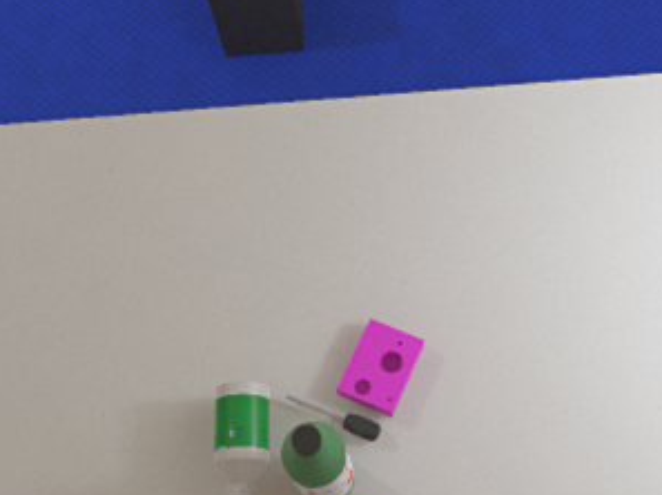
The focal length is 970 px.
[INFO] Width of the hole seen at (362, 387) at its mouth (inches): 0.8
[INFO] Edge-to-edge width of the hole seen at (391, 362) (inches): 1.1
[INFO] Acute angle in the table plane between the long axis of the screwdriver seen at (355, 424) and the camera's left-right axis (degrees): 24
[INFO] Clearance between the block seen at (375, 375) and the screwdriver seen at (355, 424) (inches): 0.6
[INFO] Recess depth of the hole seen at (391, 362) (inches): 0.9
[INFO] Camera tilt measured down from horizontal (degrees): 66
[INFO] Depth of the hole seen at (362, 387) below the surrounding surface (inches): 0.5
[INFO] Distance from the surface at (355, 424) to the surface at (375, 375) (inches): 2.6
